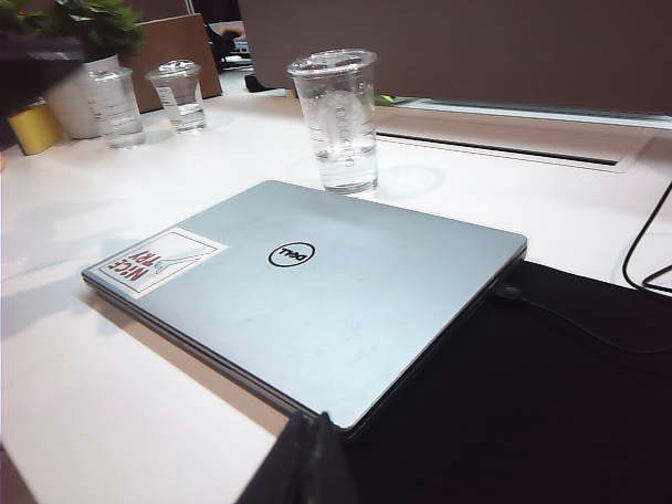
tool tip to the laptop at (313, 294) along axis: 9.1 inches.
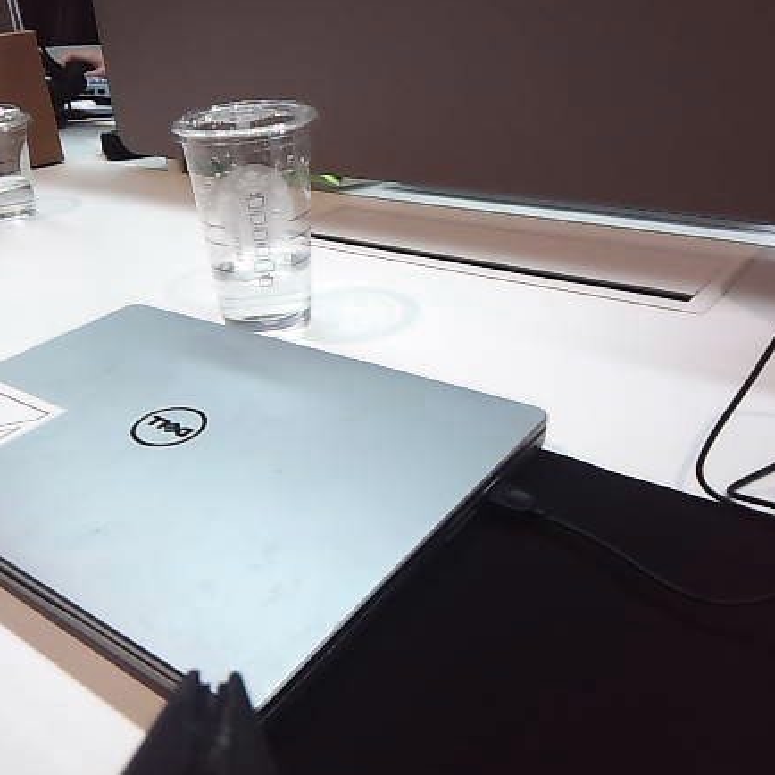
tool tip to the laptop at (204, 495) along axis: 8.9 inches.
